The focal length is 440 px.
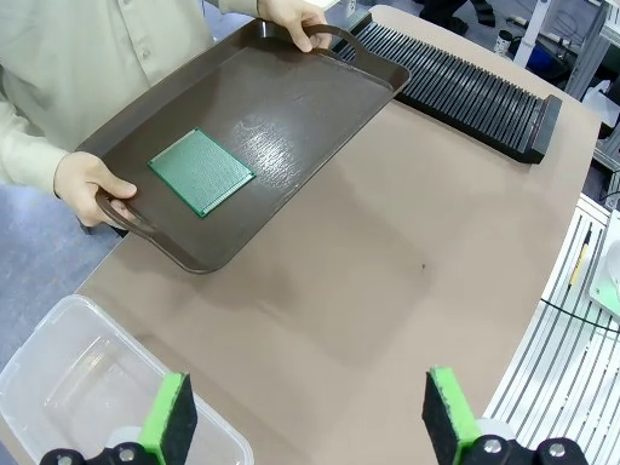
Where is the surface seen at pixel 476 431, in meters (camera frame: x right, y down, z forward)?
(0.044, 0.052, 0.100)

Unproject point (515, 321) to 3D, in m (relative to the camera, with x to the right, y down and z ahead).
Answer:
(0.306, 0.131, 0.594)

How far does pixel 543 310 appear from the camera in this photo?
738 mm

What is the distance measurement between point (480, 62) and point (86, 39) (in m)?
0.762

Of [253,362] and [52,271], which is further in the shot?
[52,271]

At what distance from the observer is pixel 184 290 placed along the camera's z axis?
2.027 feet

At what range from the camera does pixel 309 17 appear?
1.993 feet

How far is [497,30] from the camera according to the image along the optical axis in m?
2.295

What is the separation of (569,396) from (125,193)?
793mm

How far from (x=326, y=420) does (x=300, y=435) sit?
38 millimetres

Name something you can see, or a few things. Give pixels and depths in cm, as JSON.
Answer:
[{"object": "box", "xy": [38, 367], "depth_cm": 49.9}, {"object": "tray", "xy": [297, 95], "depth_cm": 57.5}, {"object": "rack", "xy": [454, 78], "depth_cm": 80.5}]

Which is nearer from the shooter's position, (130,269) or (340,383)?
(340,383)

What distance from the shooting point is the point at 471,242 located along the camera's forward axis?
0.655 m

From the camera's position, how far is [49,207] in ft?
5.607

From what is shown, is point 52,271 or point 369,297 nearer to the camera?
point 369,297

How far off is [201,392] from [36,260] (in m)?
1.454

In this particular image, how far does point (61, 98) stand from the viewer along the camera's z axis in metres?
0.540

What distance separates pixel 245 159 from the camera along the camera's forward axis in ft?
1.717
